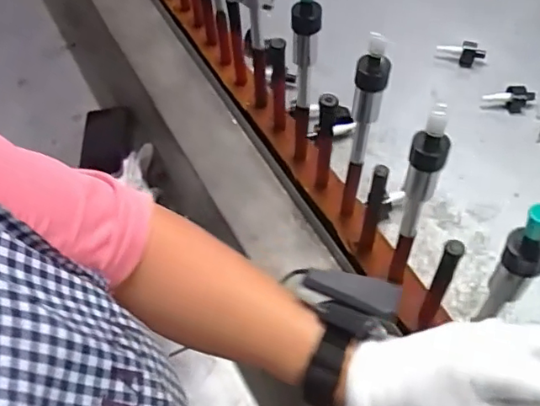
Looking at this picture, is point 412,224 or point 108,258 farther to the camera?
point 412,224

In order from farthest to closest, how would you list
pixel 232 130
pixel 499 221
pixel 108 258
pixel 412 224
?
pixel 232 130 → pixel 499 221 → pixel 412 224 → pixel 108 258

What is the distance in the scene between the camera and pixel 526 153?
0.74m

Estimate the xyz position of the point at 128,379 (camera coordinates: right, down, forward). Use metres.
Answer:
(-0.075, 0.093, 0.299)

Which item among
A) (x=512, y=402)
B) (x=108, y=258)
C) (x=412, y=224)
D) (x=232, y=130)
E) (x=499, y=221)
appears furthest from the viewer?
(x=232, y=130)

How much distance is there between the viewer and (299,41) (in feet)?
1.85

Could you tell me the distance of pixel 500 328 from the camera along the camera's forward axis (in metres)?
0.36

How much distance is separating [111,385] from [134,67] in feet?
2.11

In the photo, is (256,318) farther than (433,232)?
No

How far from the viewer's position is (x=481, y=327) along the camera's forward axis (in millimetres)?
365

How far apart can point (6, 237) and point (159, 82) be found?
56.4 centimetres

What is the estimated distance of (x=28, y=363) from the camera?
0.26 meters

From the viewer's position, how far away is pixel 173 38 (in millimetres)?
878

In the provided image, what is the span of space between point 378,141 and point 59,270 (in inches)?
20.83

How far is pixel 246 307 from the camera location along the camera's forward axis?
40.9 cm

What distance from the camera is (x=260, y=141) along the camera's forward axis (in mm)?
740

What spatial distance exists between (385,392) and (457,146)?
1.584 ft

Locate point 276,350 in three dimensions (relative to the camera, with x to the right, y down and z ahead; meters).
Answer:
(0.004, 0.104, 0.400)

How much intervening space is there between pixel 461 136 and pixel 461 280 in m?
0.22

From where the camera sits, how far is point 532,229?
0.38 metres

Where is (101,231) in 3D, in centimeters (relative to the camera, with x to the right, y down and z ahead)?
(-11.2, 1.9, 37.9)

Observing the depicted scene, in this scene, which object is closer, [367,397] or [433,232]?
[367,397]

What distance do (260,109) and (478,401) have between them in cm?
50.1
